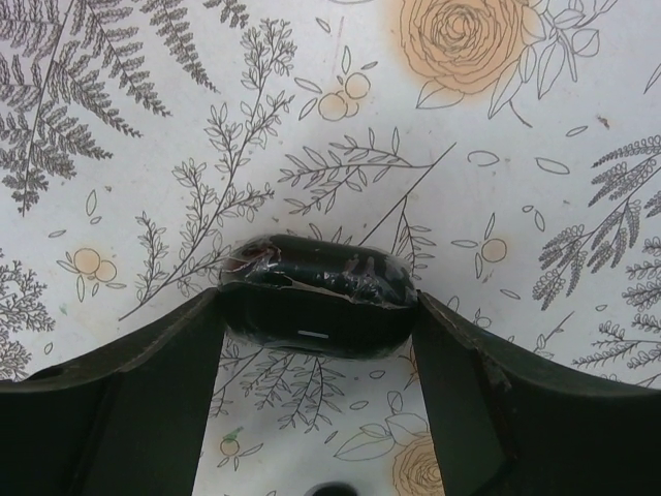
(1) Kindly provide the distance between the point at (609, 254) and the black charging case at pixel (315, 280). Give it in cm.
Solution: 11.1
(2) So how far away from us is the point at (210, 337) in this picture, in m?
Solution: 0.130
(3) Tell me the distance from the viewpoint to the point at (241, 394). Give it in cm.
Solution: 16.2
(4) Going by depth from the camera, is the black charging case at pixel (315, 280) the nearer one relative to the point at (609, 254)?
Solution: yep
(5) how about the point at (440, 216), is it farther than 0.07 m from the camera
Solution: yep
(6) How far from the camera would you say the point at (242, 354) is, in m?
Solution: 0.158
